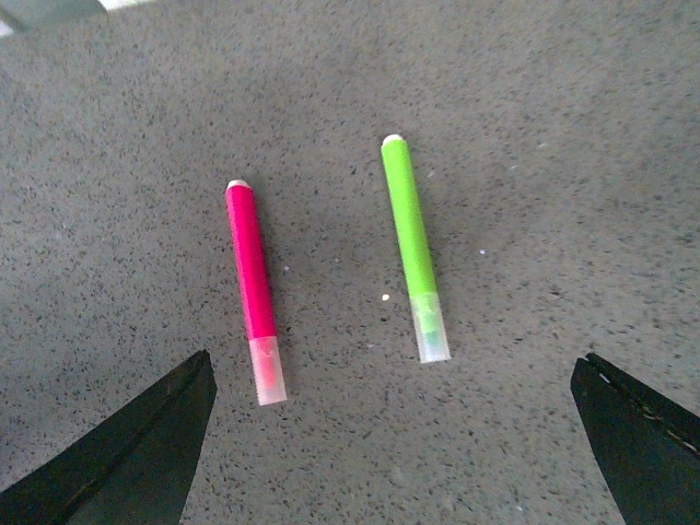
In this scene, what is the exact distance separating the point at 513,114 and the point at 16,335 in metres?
0.334

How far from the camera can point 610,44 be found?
10.44 inches

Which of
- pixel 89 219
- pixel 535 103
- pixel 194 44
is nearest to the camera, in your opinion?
pixel 535 103

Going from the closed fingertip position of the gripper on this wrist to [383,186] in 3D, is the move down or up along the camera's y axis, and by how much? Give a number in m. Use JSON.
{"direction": "up", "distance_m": 0.071}

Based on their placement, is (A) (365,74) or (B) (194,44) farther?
(B) (194,44)

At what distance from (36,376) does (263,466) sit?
0.494 feet

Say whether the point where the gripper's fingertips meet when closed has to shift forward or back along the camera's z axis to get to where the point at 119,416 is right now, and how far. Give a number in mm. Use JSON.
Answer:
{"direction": "back", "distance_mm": 25}

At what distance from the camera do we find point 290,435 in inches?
9.10

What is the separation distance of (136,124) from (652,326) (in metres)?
0.338

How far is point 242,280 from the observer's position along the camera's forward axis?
0.245 metres

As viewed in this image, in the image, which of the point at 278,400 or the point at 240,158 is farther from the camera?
the point at 240,158

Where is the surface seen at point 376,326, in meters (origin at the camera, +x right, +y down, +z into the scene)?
(0.014, 0.032, 0.240)

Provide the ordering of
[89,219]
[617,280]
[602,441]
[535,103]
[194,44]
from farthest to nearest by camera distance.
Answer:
[194,44] > [89,219] > [535,103] > [617,280] > [602,441]

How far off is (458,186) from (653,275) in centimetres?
11.2

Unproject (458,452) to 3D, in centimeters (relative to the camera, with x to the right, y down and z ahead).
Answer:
(5.4, 9.3, 21.8)

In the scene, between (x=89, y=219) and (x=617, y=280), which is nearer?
(x=617, y=280)

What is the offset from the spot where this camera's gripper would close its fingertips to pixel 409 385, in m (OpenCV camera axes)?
(0.023, 0.040, 0.129)

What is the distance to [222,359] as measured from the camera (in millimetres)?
247

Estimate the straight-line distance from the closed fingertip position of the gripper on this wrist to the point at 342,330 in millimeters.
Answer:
142

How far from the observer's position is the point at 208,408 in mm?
97

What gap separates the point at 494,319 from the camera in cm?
23.2

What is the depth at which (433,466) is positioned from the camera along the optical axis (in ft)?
0.716

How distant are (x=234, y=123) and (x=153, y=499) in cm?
25.5

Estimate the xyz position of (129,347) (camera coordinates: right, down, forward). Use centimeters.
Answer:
(-13.1, 4.7, 25.6)

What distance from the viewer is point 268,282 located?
10.03 inches

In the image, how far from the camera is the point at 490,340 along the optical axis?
230 mm

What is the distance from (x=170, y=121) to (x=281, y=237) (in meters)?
0.120
